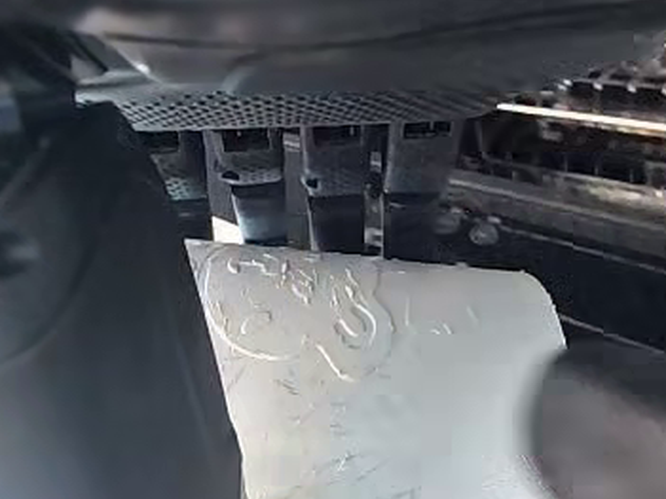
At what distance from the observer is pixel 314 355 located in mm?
112

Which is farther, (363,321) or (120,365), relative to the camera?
(363,321)

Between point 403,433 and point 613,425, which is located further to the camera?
point 403,433

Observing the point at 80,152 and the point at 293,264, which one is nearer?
the point at 80,152

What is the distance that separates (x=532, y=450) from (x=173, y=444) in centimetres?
6.5

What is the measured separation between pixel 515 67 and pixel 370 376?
0.066 meters

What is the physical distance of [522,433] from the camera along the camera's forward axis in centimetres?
10.7

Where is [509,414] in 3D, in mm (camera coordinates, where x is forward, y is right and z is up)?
(110, 32, -30)

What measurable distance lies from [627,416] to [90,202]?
0.078 meters

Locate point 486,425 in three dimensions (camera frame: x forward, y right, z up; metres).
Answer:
(0.110, 0.028, -0.032)

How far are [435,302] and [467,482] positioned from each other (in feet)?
0.107

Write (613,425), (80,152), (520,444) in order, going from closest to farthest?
1. (80,152)
2. (613,425)
3. (520,444)

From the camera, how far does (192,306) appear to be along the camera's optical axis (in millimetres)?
71

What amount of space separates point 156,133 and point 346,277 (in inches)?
1.86

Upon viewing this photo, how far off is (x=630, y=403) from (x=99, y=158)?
0.079 meters

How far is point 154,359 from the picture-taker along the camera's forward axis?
0.206 ft

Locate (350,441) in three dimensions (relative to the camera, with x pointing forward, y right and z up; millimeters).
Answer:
(108, 3, -35)

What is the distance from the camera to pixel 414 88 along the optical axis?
0.222 feet

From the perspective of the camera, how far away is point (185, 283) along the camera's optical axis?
0.227ft

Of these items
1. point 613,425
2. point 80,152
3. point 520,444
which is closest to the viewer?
point 80,152

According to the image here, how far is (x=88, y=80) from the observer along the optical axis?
6.0cm

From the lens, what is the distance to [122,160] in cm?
5.9

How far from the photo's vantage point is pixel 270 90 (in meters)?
0.063
